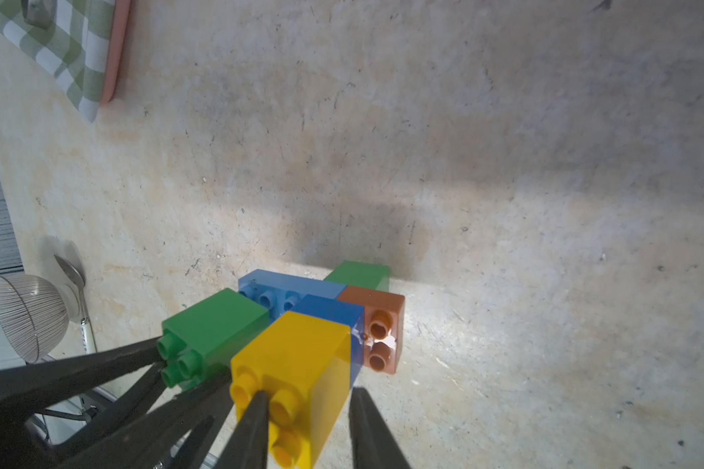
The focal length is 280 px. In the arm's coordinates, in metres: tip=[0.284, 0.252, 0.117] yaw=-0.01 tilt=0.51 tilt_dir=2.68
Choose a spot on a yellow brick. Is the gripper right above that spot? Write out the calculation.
Yellow brick: at (295, 360)
Spot straight below the gripper: (316, 394)
Gap right in the picture ≈ -0.006 m
Gap up in the picture ≈ 0.013 m
Picture right, in the arm's axes = (cos(yaw), sin(yaw)) = (cos(-0.01), sin(-0.01)) = (1.000, -0.010)
Picture up, in the arm's axes = (-sin(yaw), cos(yaw)) = (0.010, 1.000)
Move = gap right × picture right + gap up × picture up = -0.006 × (1.000, -0.010) + 0.013 × (0.010, 1.000) = (-0.006, 0.013) m
Target = tip + move = (0.284, 0.252) + (-0.006, 0.013) = (0.278, 0.265) m
Length of the move = √((-0.006)² + 0.013²) = 0.014 m
Lined up (within 0.02 m)? 0.014 < 0.02, so yes
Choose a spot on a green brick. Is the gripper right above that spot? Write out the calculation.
Green brick: at (211, 329)
Spot straight below the gripper: (316, 394)
Gap right in the picture ≈ -0.049 m
Gap up in the picture ≈ 0.009 m
Picture right, in the arm's axes = (cos(yaw), sin(yaw)) = (cos(-0.01), sin(-0.01)) = (1.000, -0.010)
Picture up, in the arm's axes = (-sin(yaw), cos(yaw)) = (0.010, 1.000)
Move = gap right × picture right + gap up × picture up = -0.049 × (1.000, -0.010) + 0.009 × (0.010, 1.000) = (-0.049, 0.009) m
Target = tip + move = (0.284, 0.252) + (-0.049, 0.009) = (0.235, 0.261) m
Length of the move = √((-0.049)² + 0.009²) = 0.050 m
Lined up (within 0.02 m)? 0.050 ≥ 0.02, so no
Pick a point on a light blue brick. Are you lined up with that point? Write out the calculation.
Light blue brick: at (273, 289)
Spot straight below the gripper: (316, 394)
Gap right in the picture ≈ -0.042 m
Gap up in the picture ≈ 0.013 m
Picture right, in the arm's axes = (cos(yaw), sin(yaw)) = (cos(-0.01), sin(-0.01)) = (1.000, -0.010)
Picture up, in the arm's axes = (-sin(yaw), cos(yaw)) = (0.010, 1.000)
Move = gap right × picture right + gap up × picture up = -0.042 × (1.000, -0.010) + 0.013 × (0.010, 1.000) = (-0.042, 0.013) m
Target = tip + move = (0.284, 0.252) + (-0.042, 0.013) = (0.242, 0.265) m
Length of the move = √((-0.042)² + 0.013²) = 0.044 m
Lined up (within 0.02 m)? 0.044 ≥ 0.02, so no
